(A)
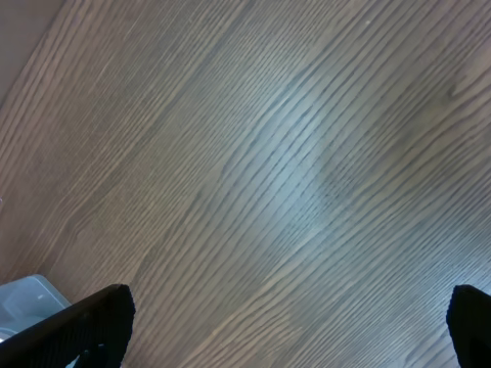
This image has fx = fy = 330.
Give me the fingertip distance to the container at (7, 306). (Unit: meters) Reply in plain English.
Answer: I estimate 0.447 meters.
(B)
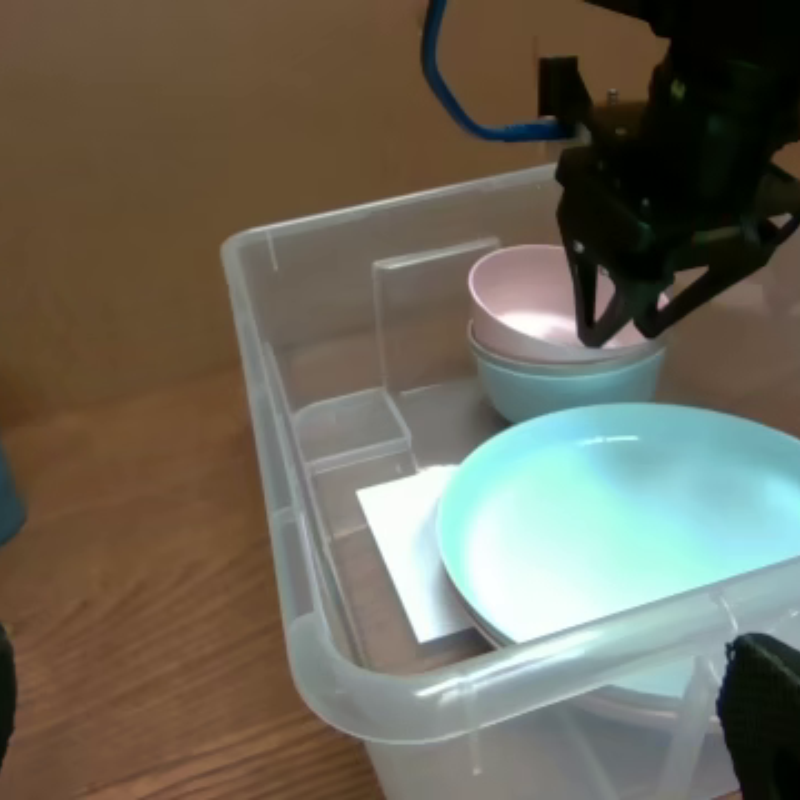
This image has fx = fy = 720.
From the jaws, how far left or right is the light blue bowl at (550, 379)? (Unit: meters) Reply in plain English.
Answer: Roughly 0.092 meters right.
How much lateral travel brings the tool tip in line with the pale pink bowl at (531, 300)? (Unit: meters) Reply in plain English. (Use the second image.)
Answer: Around 0.100 meters right.
